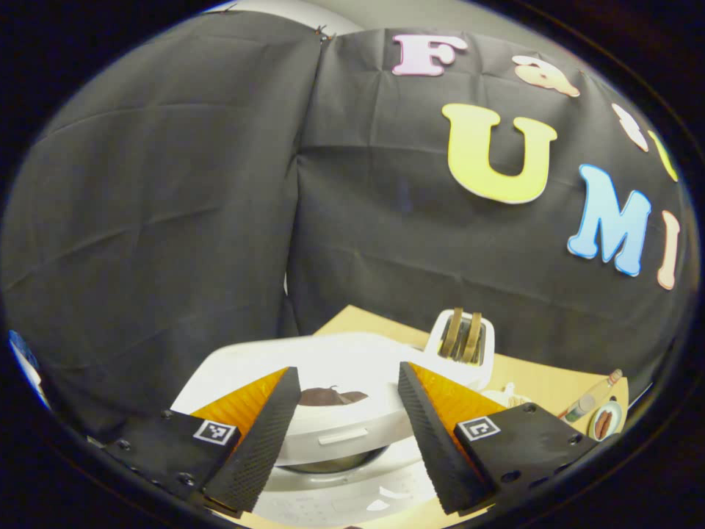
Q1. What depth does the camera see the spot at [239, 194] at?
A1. Roughly 23.0in from the viewpoint.

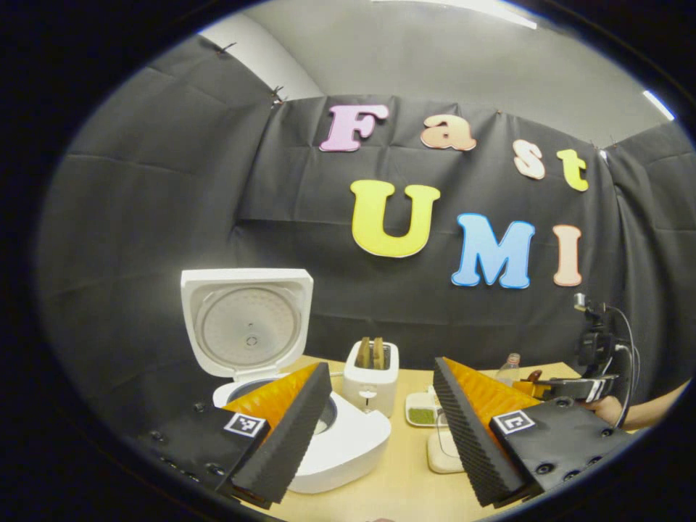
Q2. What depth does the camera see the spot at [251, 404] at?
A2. Roughly 3.4in from the viewpoint.

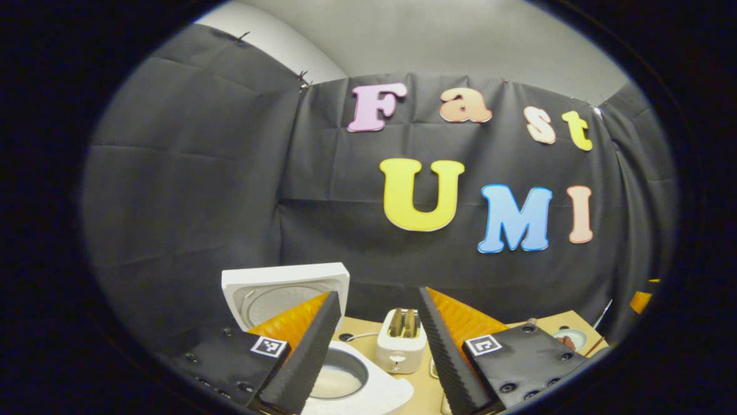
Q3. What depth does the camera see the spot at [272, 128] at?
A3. Roughly 34.2in from the viewpoint.

